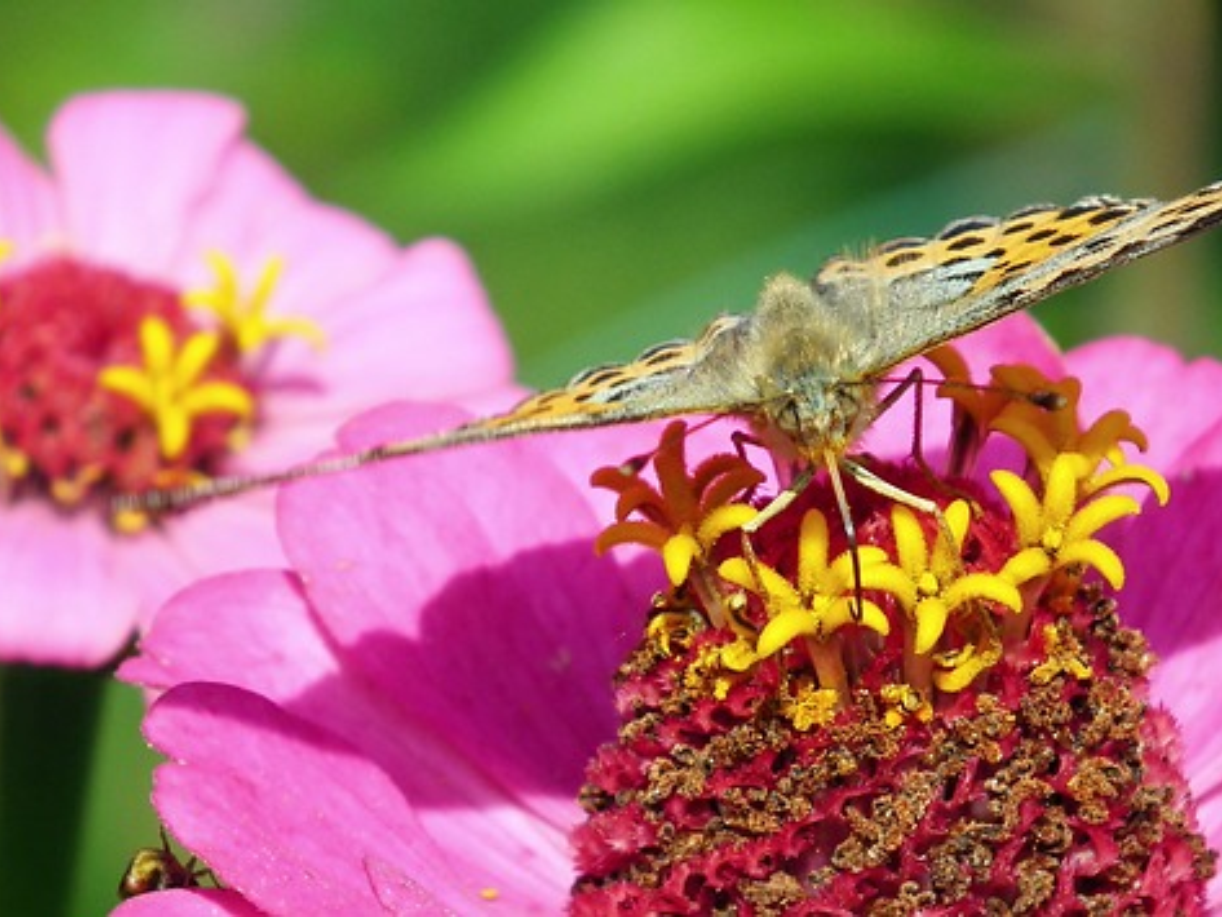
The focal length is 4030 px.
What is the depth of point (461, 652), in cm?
19.3
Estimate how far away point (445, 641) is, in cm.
19.3
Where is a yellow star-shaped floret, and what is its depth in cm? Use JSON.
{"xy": [678, 504], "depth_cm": 18.3}
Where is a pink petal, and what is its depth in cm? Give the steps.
Location: (455, 590)
Edges: (347, 435), (605, 734)
Size in pixels = sqrt((605 - 347)**2 + (734 - 435)**2) = 395 px
Physical size ~ 1.9 cm
Distance = focal length * physical size / size in pixels = 4030 * 1.9 / 395 = 19.4 cm
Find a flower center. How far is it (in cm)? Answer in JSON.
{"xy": [86, 373], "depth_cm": 23.0}
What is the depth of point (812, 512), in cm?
17.8
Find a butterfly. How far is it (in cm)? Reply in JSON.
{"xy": [856, 329], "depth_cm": 17.9}
